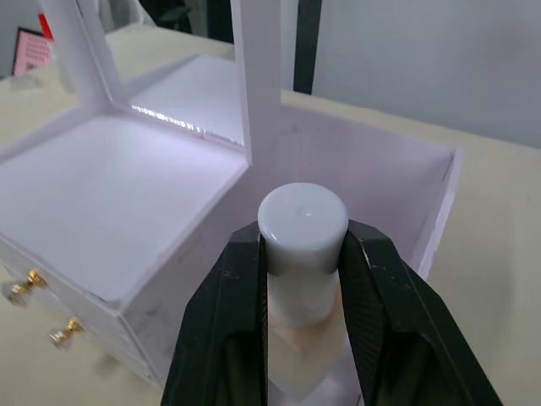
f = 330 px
Query: Estimate the distance from the camera to point x=133, y=274. I need it in millimeters. Tell me briefly.
Result: From the lens, point x=133, y=274 is about 156 mm away.
Query: is point x=71, y=242 more distant from the lens than point x=353, y=348
Result: yes
Query: How much more depth does point x=153, y=112 have than point x=322, y=228 in millimeters? Tell me briefly.
Result: The extra depth of point x=153, y=112 over point x=322, y=228 is 199 mm.
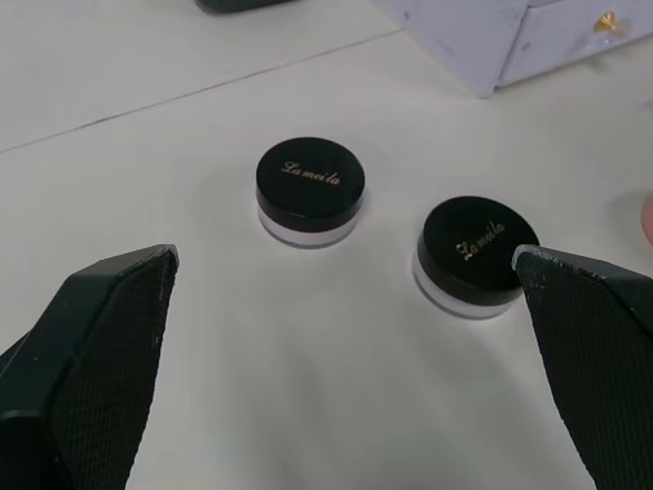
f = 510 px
Query: Estimate the distance from the camera to point x=98, y=413. I need it in millimeters. Tell me briefly.
Result: From the lens, point x=98, y=413 is about 66 mm away.
Query: is point x=357, y=340 more distant from the lens than point x=590, y=424
Result: yes
Query: How much more depth does point x=351, y=366 have than point x=109, y=345 in millimeters? Tell me briefly.
Result: The extra depth of point x=351, y=366 over point x=109, y=345 is 155 mm.
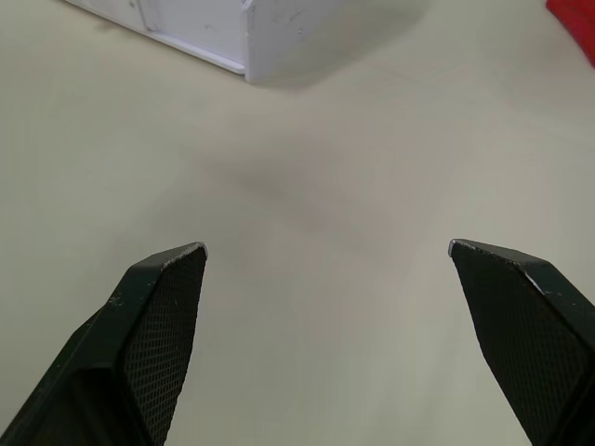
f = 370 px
Query: Estimate the distance from the camera to point x=175, y=359. I need it in millimeters. Tell me briefly.
Result: From the lens, point x=175, y=359 is about 76 mm away.
Query: is point x=522, y=326 more distant from the lens than point x=130, y=22
Result: no
